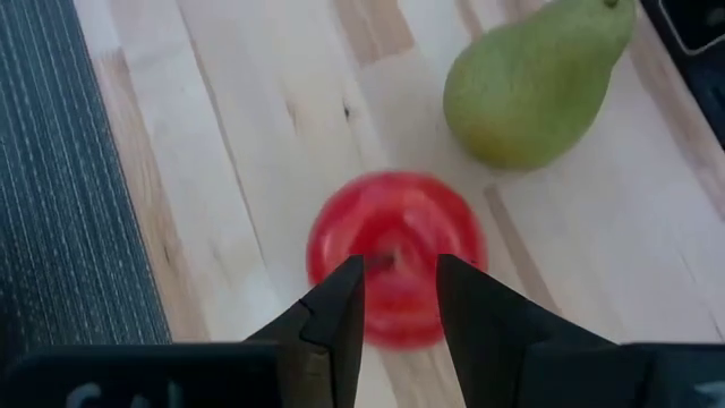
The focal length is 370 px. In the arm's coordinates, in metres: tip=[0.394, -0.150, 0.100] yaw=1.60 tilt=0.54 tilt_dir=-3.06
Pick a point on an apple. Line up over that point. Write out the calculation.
Apple: at (395, 255)
Where the gripper would land: (395, 273)
Offset right in the picture ≈ 0.000 m
Offset up in the picture ≈ 0.007 m
Picture right, in the arm's axes = (cos(yaw), sin(yaw)) = (cos(1.60), sin(1.60)) = (-0.029, 1.000)
Picture up, in the arm's axes = (-sin(yaw), cos(yaw)) = (-1.000, -0.029)
Move = offset right × picture right + offset up × picture up = 0.000 × (-0.029, 1.000) + 0.007 × (-1.000, -0.029) = (-0.007, 0.000) m
New position = tip + move = (0.394, -0.150) + (-0.007, 0.000) = (0.387, -0.150) m
Distance to move = √((-0.007)² + 0.000²) = 0.007 m
Lined up before moving (within 0.02 m)? 0.007 < 0.02, so yes
